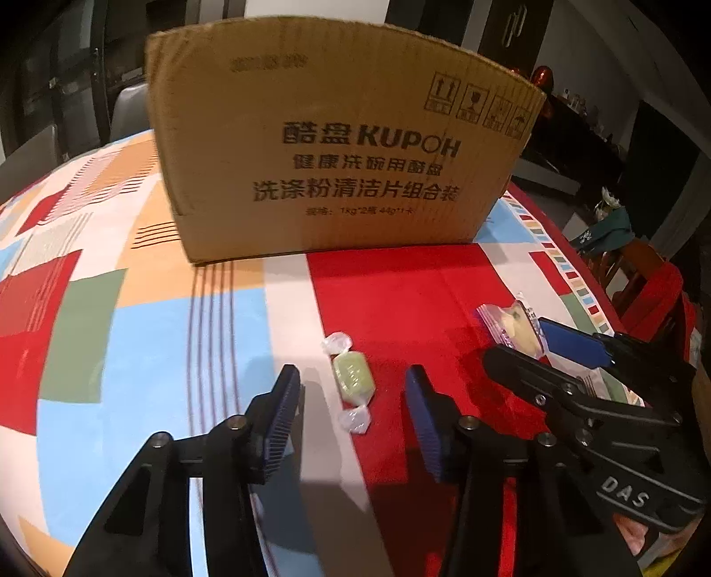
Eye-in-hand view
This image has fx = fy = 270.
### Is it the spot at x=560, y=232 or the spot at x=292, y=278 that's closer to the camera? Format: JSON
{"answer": "spot at x=292, y=278"}

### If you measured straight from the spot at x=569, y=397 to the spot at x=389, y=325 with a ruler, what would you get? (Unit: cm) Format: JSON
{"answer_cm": 11.0}

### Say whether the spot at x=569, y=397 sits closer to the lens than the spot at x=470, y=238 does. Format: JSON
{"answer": true}

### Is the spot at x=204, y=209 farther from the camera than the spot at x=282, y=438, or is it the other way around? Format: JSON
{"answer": "spot at x=204, y=209"}

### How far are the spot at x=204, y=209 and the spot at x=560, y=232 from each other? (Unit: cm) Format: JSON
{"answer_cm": 40.8}

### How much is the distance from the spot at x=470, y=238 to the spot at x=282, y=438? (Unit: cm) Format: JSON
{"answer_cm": 21.2}

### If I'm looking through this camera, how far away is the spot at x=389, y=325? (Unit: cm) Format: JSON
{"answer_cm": 16.5}

